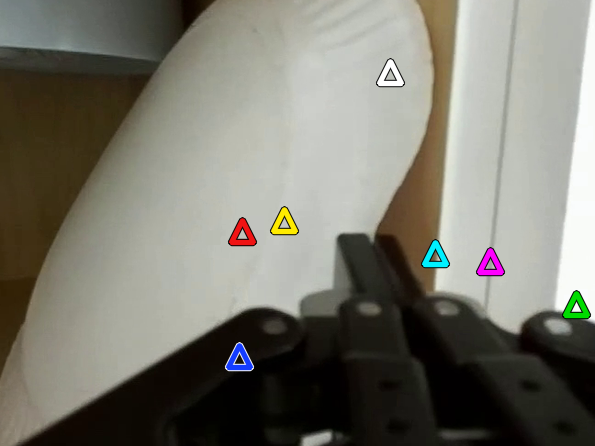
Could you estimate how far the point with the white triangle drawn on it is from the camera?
17.5 centimetres
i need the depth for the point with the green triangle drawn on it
17.2 centimetres
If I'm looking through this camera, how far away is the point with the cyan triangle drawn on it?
17.8 centimetres
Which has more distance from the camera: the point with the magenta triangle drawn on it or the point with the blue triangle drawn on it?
The point with the magenta triangle drawn on it
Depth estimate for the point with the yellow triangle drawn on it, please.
17.7 centimetres
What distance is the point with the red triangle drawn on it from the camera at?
17.8 centimetres
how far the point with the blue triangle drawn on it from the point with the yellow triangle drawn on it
7.2 centimetres
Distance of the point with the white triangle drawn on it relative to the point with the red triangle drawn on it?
5.6 centimetres
